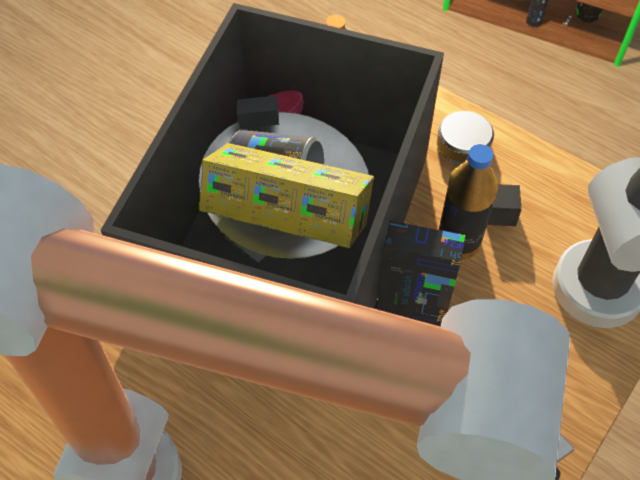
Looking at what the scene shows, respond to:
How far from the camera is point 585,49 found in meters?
2.700

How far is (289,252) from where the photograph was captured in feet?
3.457

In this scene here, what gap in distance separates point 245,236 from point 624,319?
512mm

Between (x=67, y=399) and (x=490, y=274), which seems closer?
(x=67, y=399)

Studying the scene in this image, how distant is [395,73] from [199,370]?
48.1 centimetres

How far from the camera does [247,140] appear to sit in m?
1.048

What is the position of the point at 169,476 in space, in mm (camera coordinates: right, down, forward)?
(-177, 278, 973)

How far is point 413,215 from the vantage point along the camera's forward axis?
1.218 m

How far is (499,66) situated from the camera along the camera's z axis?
2.676 m

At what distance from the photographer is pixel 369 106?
121.2 centimetres

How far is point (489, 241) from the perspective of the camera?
1193 mm

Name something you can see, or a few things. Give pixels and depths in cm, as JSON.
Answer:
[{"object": "can", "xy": [463, 135], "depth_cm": 125.6}, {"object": "bottle", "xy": [470, 199], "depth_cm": 105.9}]

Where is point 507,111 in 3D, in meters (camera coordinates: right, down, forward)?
(0.582, -0.399, 2.571)

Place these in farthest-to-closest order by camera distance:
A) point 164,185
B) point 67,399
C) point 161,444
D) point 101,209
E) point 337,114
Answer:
point 101,209 → point 337,114 → point 164,185 → point 161,444 → point 67,399

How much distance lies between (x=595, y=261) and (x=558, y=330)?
0.518m

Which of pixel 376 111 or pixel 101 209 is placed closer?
pixel 376 111

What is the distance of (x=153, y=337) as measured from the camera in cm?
55.7

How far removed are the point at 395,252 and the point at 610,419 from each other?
35.2 centimetres
